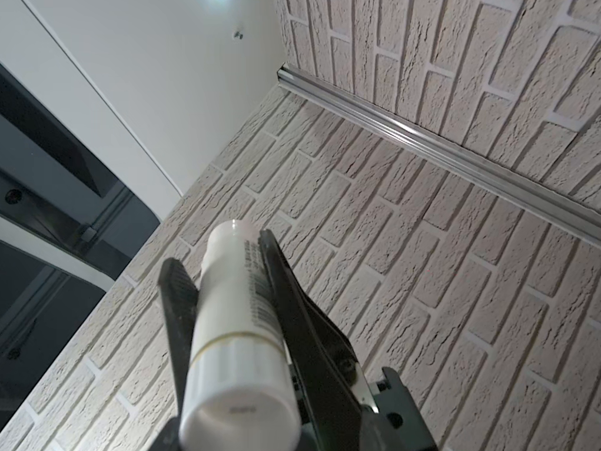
| camera depth of the spot at (538, 195) (cm) | 71.3 |
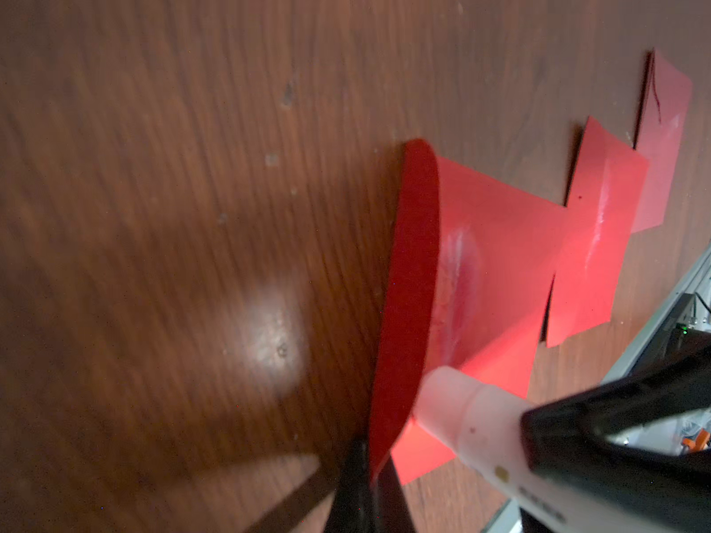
| camera depth of the spot at (610, 62) (cm) | 15.0 |
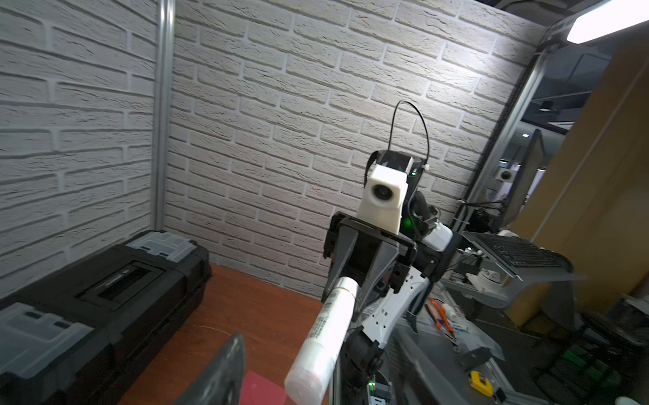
| camera depth of the spot at (120, 132) (cm) | 62.1 |
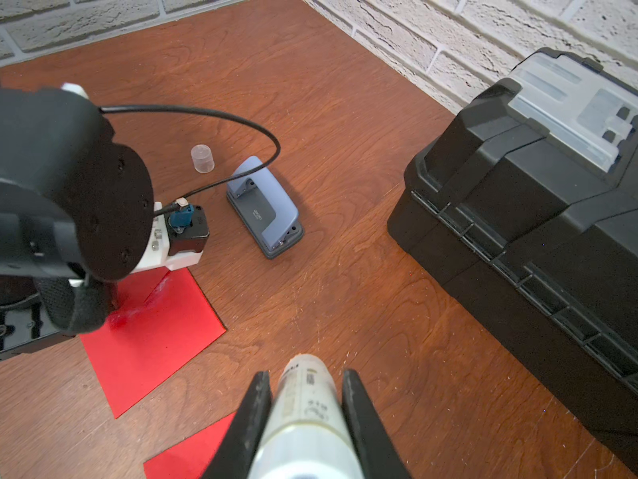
| camera depth of the spot at (495, 273) (cm) | 25.6 |
